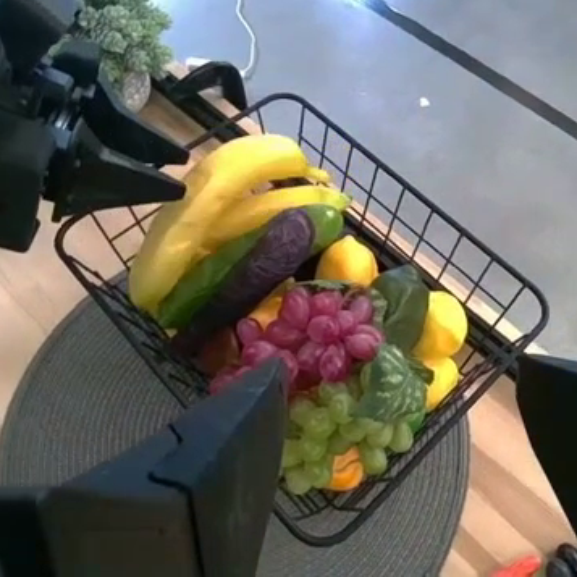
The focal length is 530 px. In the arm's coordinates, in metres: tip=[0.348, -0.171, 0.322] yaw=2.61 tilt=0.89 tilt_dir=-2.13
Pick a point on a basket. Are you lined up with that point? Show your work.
Basket: pixel (298, 319)
Going straight down, the gripper lands at: (365, 512)
Error right in the image ~ -0.042 m
Error up in the image ~ 0.111 m
Image right, in the arm's axes = (cos(yaw), sin(yaw)) = (cos(2.61), sin(2.61)) = (-0.862, 0.507)
Image up, in the arm's axes = (-sin(yaw), cos(yaw)) = (-0.507, -0.862)
Move = error right * image right + error up * image up = -0.042 * (-0.862, 0.507) + 0.111 * (-0.507, -0.862) = (-0.020, -0.117) m
Goal = tip + move = (0.348, -0.171) + (-0.020, -0.117) = (0.328, -0.288) m
Length of the move = sqrt((-0.020)**2 + (-0.117)**2) = 0.119 m
Lined up (within 0.02 m)? 0.119 >= 0.02, so no
